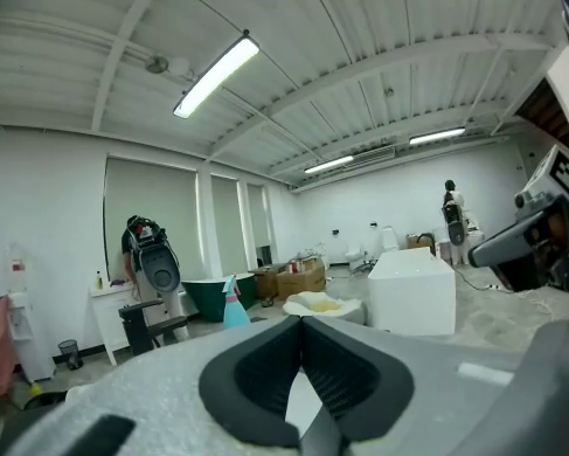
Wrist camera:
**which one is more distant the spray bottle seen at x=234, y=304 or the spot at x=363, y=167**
the spot at x=363, y=167

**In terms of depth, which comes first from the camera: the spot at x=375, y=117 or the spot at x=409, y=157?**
the spot at x=375, y=117

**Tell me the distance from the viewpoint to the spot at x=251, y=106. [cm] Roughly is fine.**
around 197 cm

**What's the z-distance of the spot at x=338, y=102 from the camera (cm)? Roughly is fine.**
around 228 cm

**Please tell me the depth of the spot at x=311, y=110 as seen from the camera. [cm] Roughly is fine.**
around 246 cm

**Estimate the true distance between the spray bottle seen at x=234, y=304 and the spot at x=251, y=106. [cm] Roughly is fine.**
around 232 cm

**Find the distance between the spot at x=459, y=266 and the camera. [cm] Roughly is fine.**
around 242 cm

